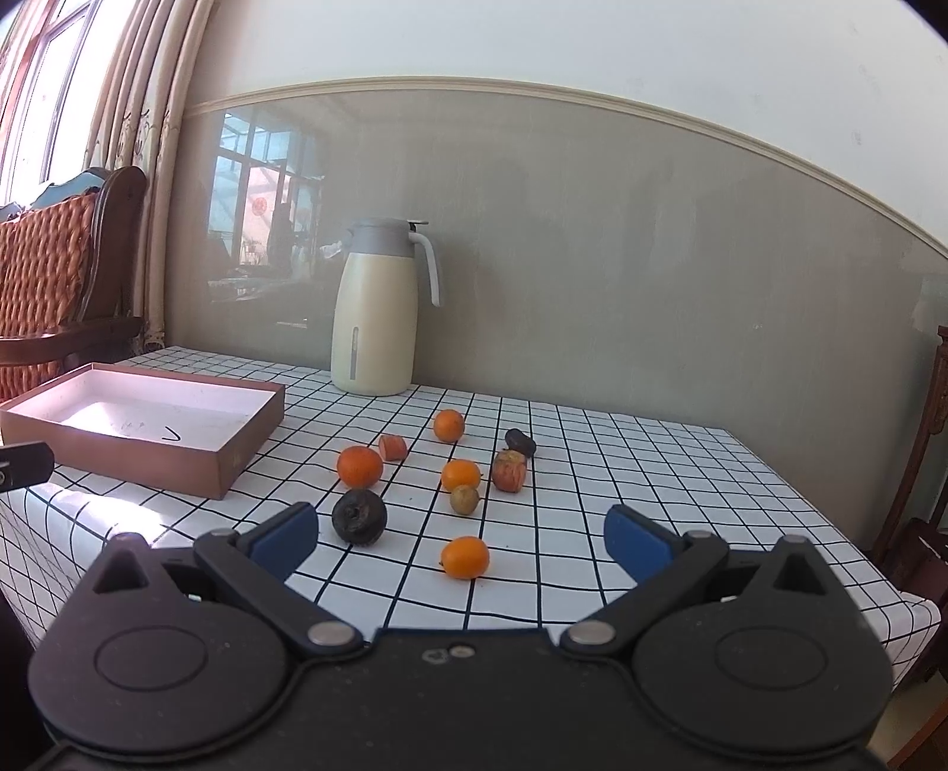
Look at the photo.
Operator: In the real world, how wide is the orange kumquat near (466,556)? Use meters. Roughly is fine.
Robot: 0.03 meters.
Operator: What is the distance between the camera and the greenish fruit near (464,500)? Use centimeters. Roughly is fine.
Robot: 37 centimeters.
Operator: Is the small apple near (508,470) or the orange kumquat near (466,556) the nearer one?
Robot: The orange kumquat.
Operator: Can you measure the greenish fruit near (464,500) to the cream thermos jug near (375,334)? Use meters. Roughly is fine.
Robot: 0.36 meters.
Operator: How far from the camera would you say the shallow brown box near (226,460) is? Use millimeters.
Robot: 345 millimeters.
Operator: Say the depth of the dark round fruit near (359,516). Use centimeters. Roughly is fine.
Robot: 31 centimeters.
